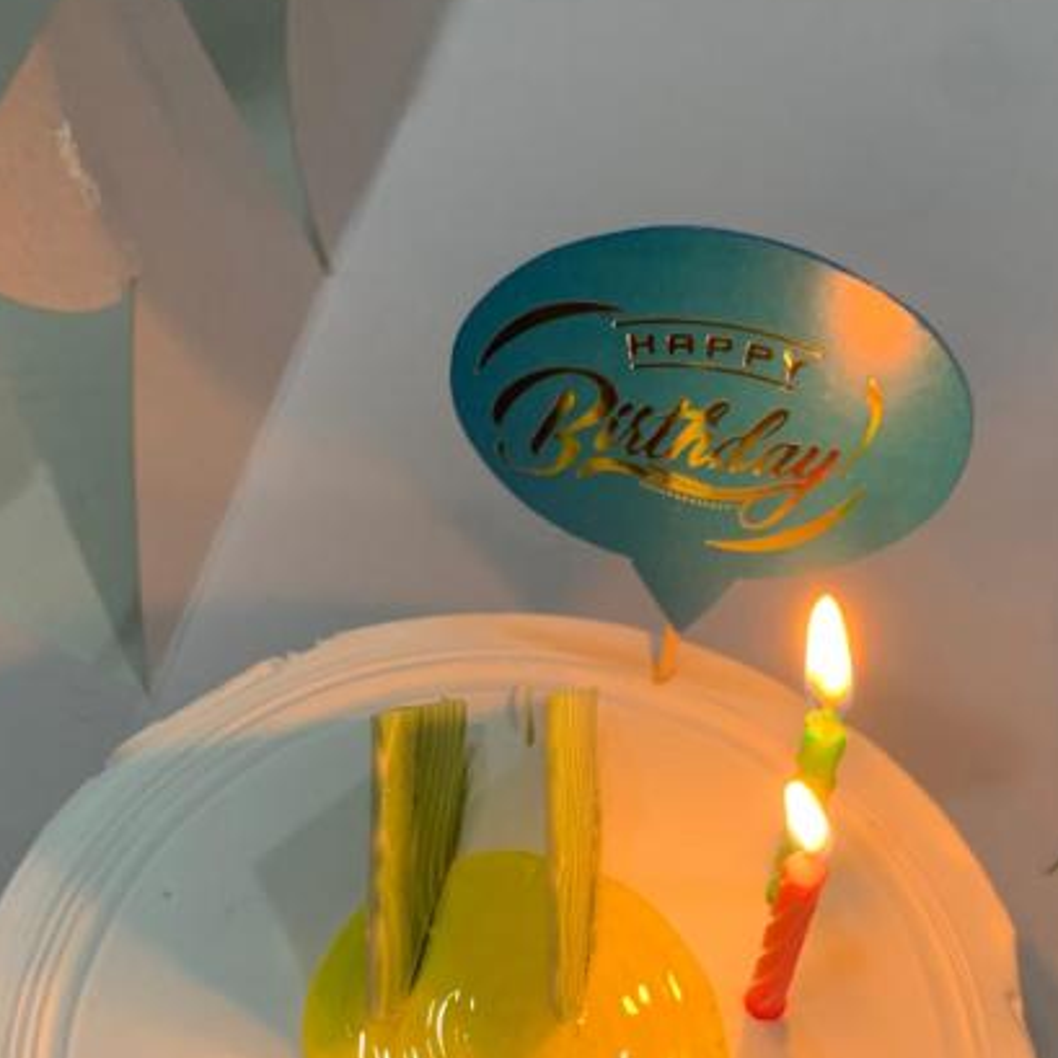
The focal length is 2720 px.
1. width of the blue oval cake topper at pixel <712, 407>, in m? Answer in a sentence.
The blue oval cake topper at pixel <712, 407> is roughly 0.103 m across.
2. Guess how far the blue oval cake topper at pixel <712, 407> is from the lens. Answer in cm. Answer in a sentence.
The blue oval cake topper at pixel <712, 407> appears at a camera distance of 53.6 cm.
